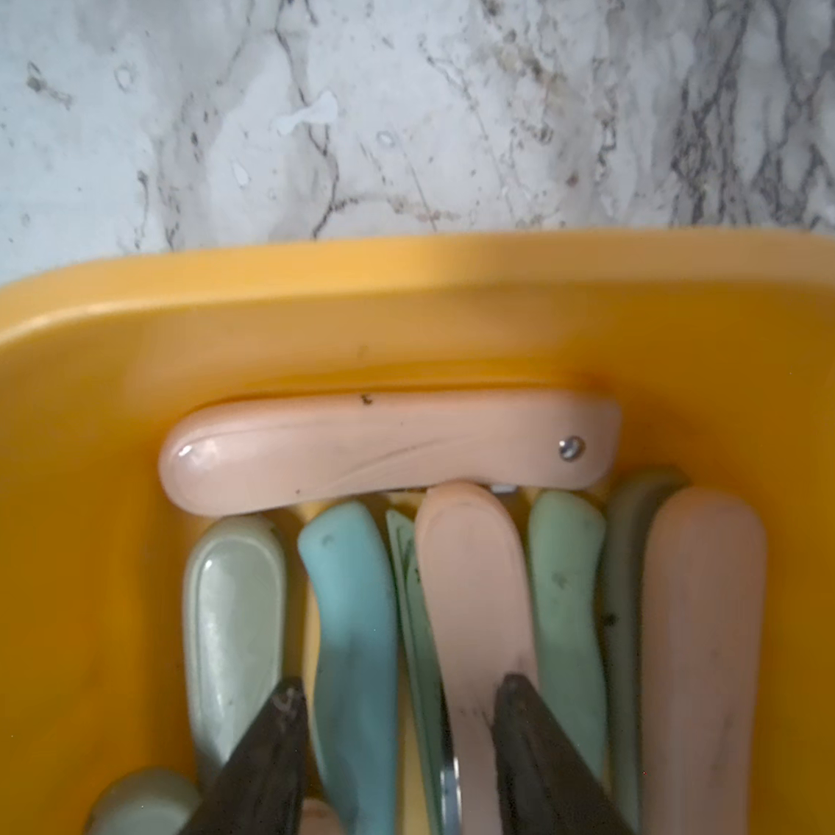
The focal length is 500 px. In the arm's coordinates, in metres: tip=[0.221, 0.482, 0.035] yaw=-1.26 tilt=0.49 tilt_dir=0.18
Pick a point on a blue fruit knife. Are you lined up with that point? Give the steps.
Blue fruit knife: at (354, 638)
Where the gripper would land: (387, 680)
Error right in the picture ≈ -0.008 m
Error up in the picture ≈ 0.009 m
Picture right, in the arm's axes = (cos(yaw), sin(yaw)) = (cos(-1.26), sin(-1.26)) = (0.306, -0.952)
Picture up, in the arm's axes = (-sin(yaw), cos(yaw)) = (0.952, 0.306)
Move = error right × picture right + error up × picture up = -0.008 × (0.306, -0.952) + 0.009 × (0.952, 0.306) = (0.006, 0.010) m
Target = tip + move = (0.221, 0.482) + (0.006, 0.010) = (0.227, 0.492) m
Length of the move = √(0.006² + 0.010²) = 0.012 m
Lined up (within 0.02 m)? 0.012 < 0.02, so yes
